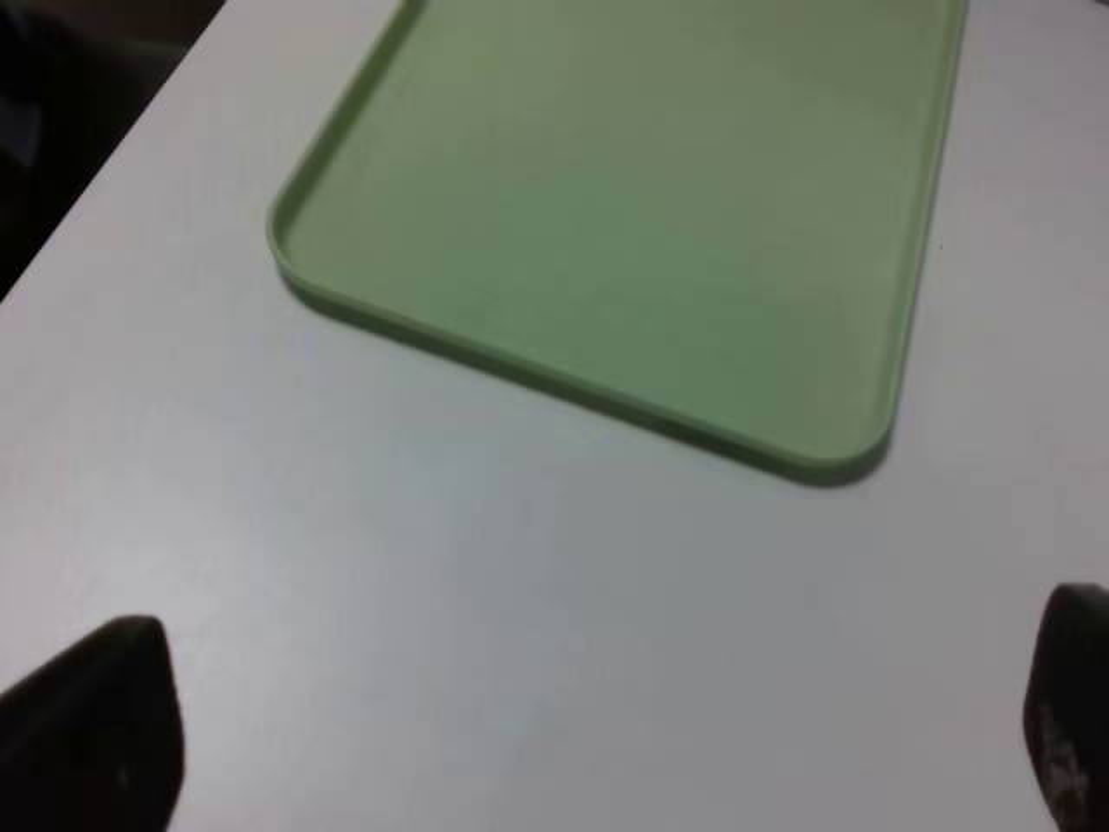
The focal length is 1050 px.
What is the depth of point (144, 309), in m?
0.406
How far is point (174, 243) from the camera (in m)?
0.424
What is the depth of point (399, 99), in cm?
47.4
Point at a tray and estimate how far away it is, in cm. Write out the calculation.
Pixel: (642, 193)
Endpoints: (319, 138), (924, 248)
Size in pixels = √((924 − 319)² + (248 − 138)²) = 615 px
Real size ≈ 26.4 cm
Distance = focal length × real size / size in pixels = 1050 × 26.4 / 615 = 45.1 cm
